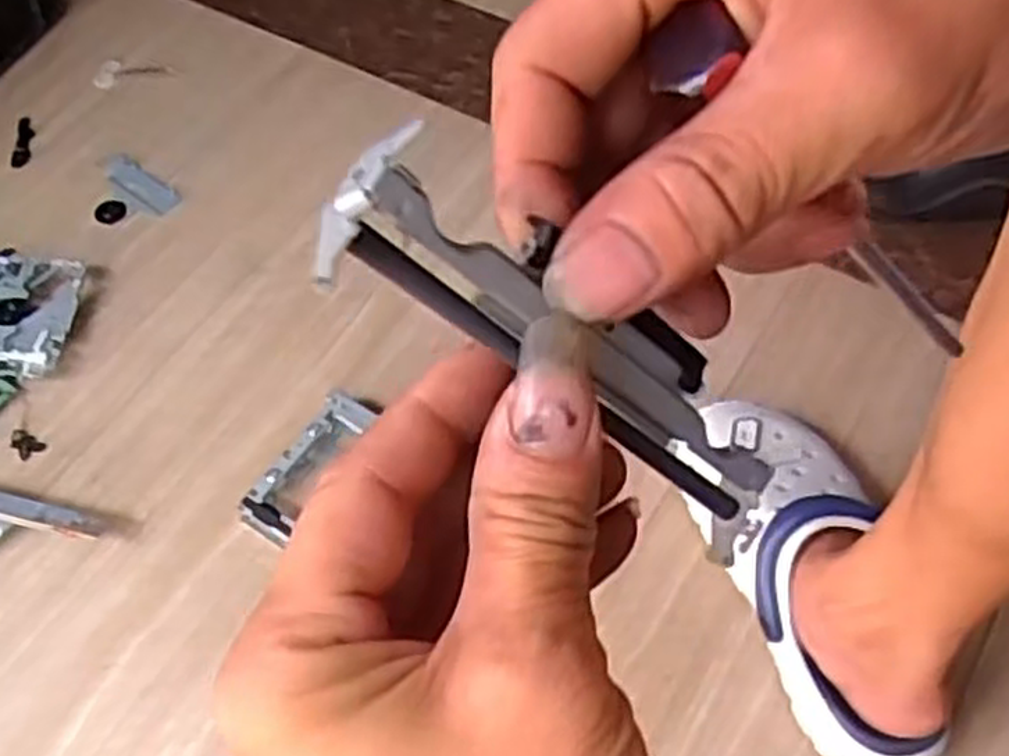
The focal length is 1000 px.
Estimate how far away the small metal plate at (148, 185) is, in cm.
99.7
